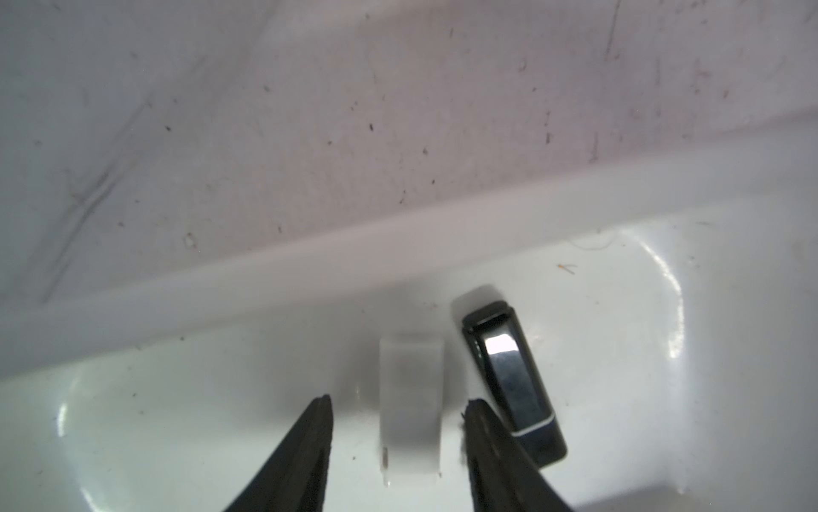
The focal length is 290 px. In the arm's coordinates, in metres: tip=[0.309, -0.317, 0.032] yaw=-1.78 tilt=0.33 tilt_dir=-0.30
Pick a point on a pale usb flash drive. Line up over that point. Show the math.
Pale usb flash drive: at (411, 395)
Spot straight below the gripper: (404, 412)
Error right in the picture: about 0.003 m
Error up in the picture: about 0.006 m
Picture right, in the arm's axes = (cos(yaw), sin(yaw)) = (cos(-1.78), sin(-1.78)) = (-0.208, -0.978)
Picture up, in the arm's axes = (-sin(yaw), cos(yaw)) = (0.978, -0.208)
Move = error right * picture right + error up * picture up = 0.003 * (-0.208, -0.978) + 0.006 * (0.978, -0.208) = (0.005, -0.004) m
New position = tip + move = (0.309, -0.317) + (0.005, -0.004) = (0.314, -0.321) m
Length of the move = sqrt(0.005^2 + (-0.004)^2) = 0.006 m
Already lined up (within 0.02 m)? 0.006 < 0.02, so yes
